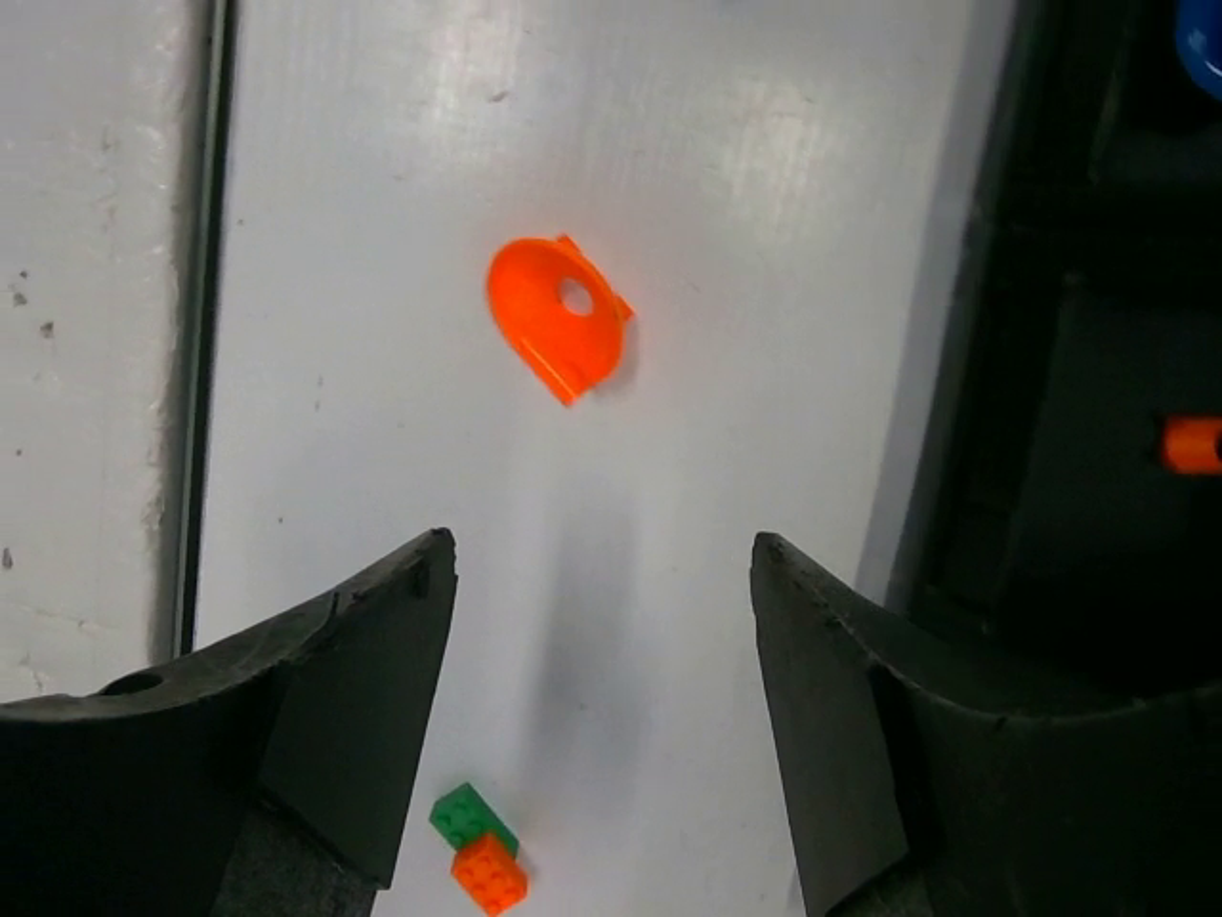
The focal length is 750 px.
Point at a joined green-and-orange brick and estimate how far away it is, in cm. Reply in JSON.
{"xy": [480, 849], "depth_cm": 26.0}
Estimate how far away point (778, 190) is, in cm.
22.8
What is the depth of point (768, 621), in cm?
12.5
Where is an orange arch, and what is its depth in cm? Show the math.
Location: (558, 316)
Edges: (502, 246), (613, 377)
Size in pixels = sqrt((613 - 502)**2 + (377 - 246)**2) = 172 px
Physical size ~ 5.0 cm
Depth = focal length * physical size / size in pixels = 750 * 5.0 / 172 = 21.8 cm
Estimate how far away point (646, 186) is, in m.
0.227
